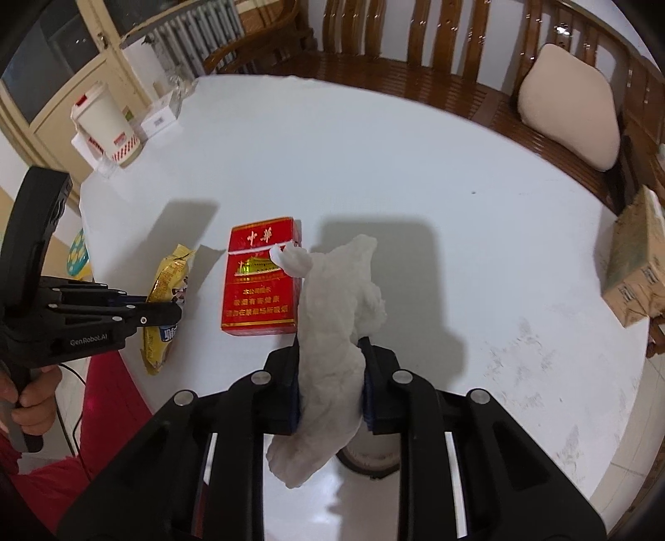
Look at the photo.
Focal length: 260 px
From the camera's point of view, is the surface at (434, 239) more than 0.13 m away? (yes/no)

yes

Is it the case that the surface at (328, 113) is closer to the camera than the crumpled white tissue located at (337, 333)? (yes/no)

no

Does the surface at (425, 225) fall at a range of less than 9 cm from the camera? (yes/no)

no

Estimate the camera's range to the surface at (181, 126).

Approximately 36.9 cm.

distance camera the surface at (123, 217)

The depth is 28.8 cm.

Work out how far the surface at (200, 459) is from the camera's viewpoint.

Depth: 5.1 cm.

